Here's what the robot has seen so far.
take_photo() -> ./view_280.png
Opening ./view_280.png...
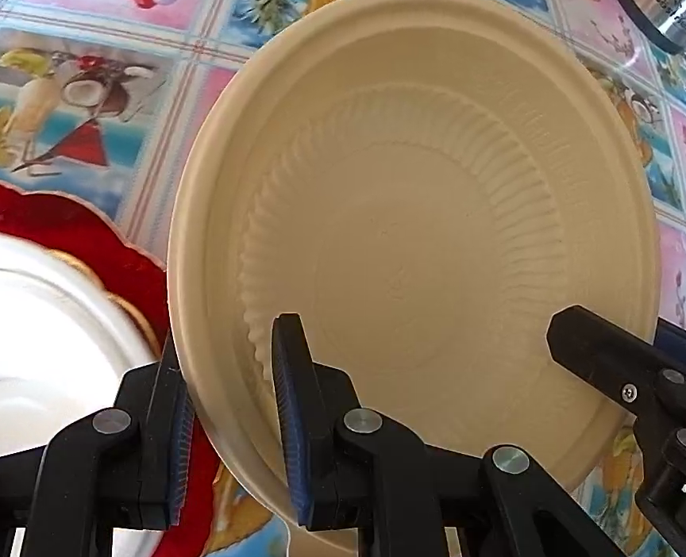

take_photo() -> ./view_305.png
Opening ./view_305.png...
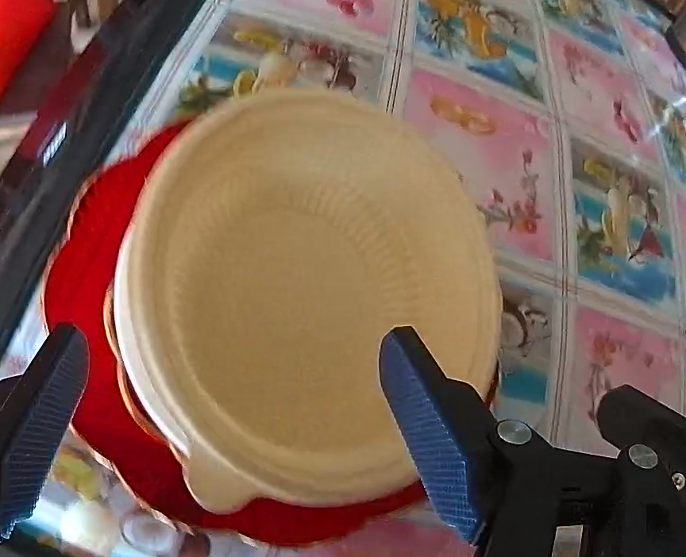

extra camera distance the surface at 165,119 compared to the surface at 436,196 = 0.076 meters
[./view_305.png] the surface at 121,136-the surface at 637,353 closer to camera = the surface at 121,136
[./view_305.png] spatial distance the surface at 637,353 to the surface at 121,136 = 0.374 meters
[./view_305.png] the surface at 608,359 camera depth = 0.295 meters
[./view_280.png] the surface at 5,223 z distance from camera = 0.168 meters
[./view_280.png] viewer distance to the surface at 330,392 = 0.095 meters
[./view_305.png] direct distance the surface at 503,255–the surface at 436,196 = 0.127 meters
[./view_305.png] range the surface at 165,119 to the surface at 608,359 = 0.326 meters
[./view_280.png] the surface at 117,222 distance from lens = 0.218 meters
